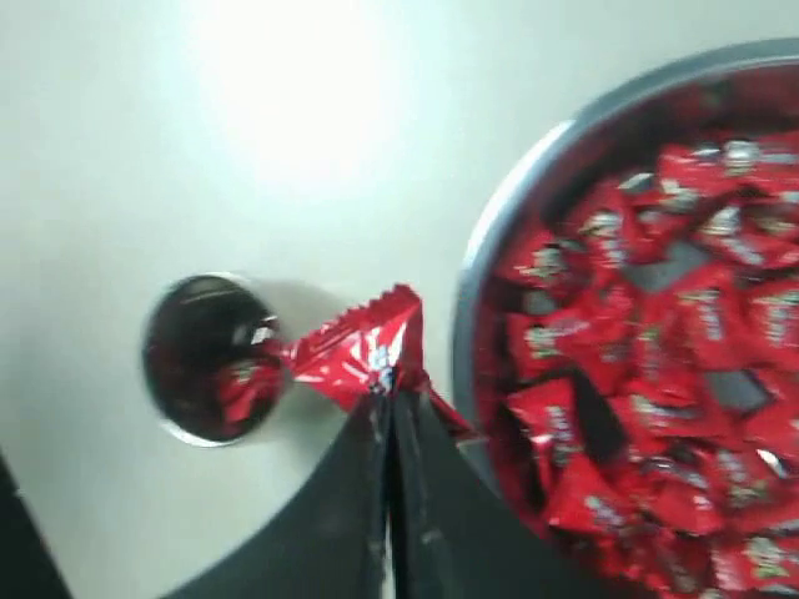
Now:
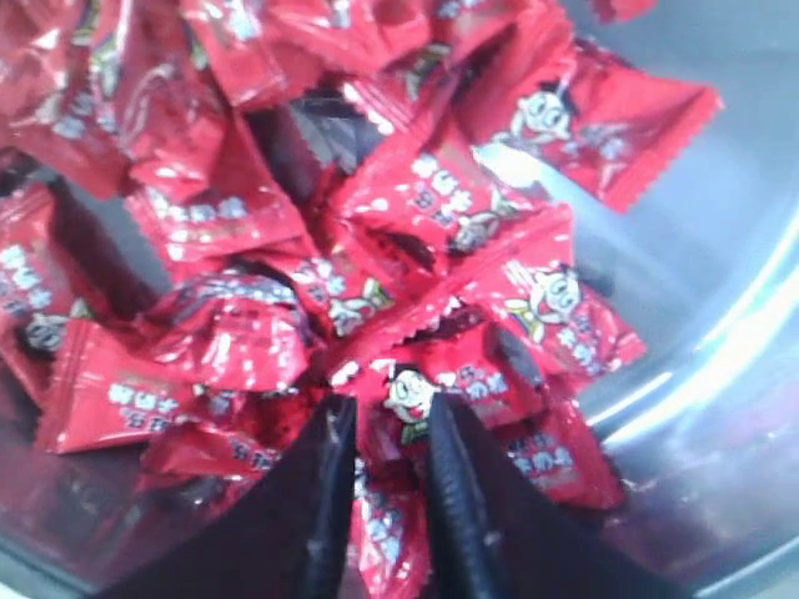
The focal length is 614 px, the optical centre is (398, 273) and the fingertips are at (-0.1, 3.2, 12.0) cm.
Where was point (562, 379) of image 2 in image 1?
out of view
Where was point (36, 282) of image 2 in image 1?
[565, 427]
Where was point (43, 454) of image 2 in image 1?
[542, 521]
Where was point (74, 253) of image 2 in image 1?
[577, 418]
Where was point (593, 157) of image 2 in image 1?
out of view
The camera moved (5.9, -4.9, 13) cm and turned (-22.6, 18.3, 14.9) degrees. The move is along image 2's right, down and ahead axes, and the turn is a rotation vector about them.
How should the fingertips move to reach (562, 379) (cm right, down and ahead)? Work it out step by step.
In image 1: out of view, so can't triangulate
Depth by eye ≈ 13.1 cm
Right of the camera = (x − centre x) × depth ÷ focal length = (562 − 398) × 13.1 ÷ 614 = 3.5 cm
Down from the camera = (y − centre y) × depth ÷ focal length = (379 − 273) × 13.1 ÷ 614 = 2.3 cm
Offset = (right, down, depth) − fingertips = (3.5, 2.3, 13.1) − (-0.1, 3.2, 12.0) = (3.6, -0.9, 1.1) cm
Would the fingertips close on that exact spot? maybe
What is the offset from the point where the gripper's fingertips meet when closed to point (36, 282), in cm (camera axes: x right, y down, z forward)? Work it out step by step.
In image 1: (565, 427)
Lens distortion: small
Without the rotation = (565, 427) rotated by (22.6, -18.3, -14.9) degrees = (365, 160)
Parallax in x = 365 − 36 = 329 px
Pixels from centre = 365 − 398 = -33 px
Depth = (focal length × move right − pixels from centre × move ahead) ÷ parallax = (614 × 5.9 − (-33) × 13) ÷ 329 = (3622.6 − (-429)) ÷ 329 = 4051.6 ÷ 329 = 12.3 cm
Right of the camera = (x − centre x) × depth ÷ focal length = (36 − 398) × 12.3 ÷ 614 = -7.3 cm
Down from the camera = (y − centre y) × depth ÷ focal length = (282 − 273) × 12.3 ÷ 614 = 0.2 cm
Offset = (right, down, depth) − fingertips = (-7.3, 0.2, 12.3) − (-0.1, 3.2, 12.0) = (-7.2, -3.0, 0.3) cm
Would the fingertips close on that exact spot? no
